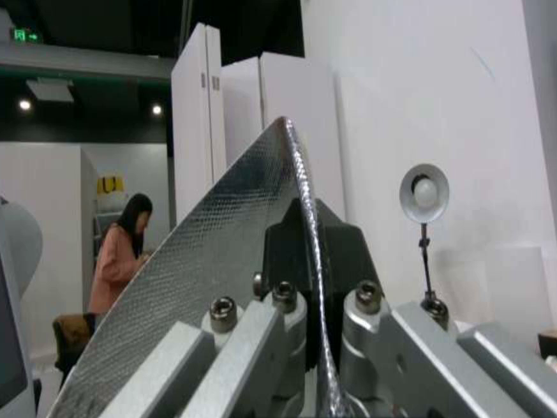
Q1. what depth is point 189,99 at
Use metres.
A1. That's 1.364 m.

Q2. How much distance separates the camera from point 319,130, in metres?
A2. It's roughly 1.584 m from the lens.

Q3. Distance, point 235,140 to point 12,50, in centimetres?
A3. About 358.4 cm, straight-line.

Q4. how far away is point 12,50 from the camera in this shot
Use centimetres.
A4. About 348.7 cm from the camera.

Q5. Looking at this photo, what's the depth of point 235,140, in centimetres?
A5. I'd say 149.4 cm.

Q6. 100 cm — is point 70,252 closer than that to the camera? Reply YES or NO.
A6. NO.

